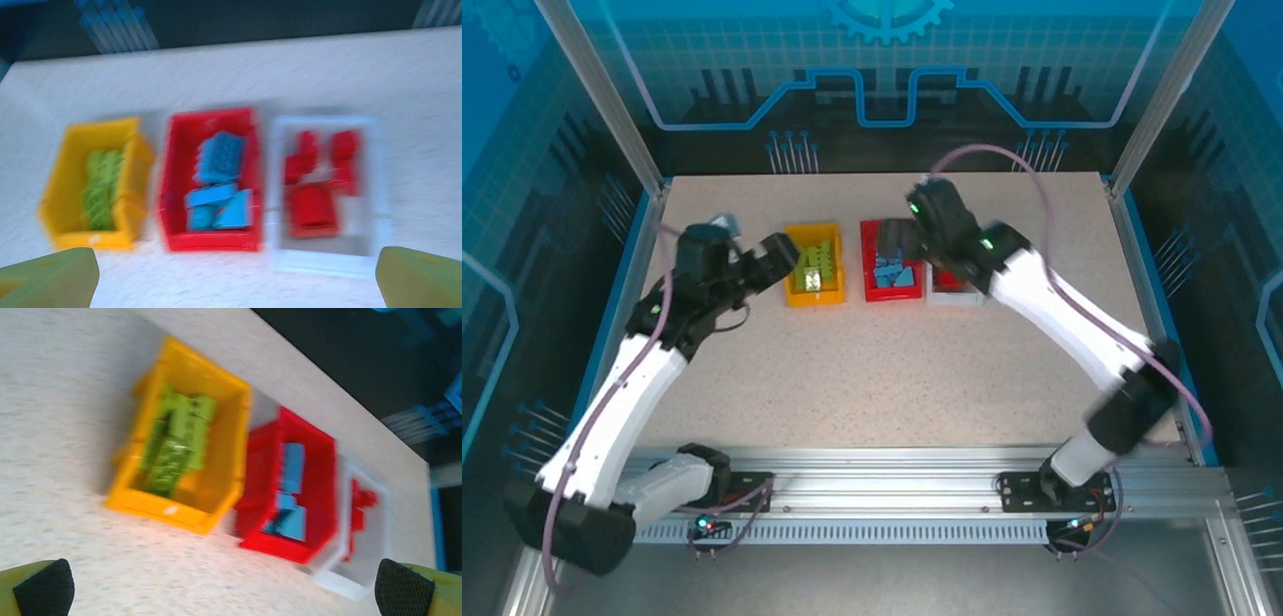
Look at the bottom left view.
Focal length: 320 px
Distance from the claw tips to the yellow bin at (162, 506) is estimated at 23.5 cm.
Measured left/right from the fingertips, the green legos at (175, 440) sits 5.4 cm to the left.
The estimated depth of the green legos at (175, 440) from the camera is 34.6 cm.
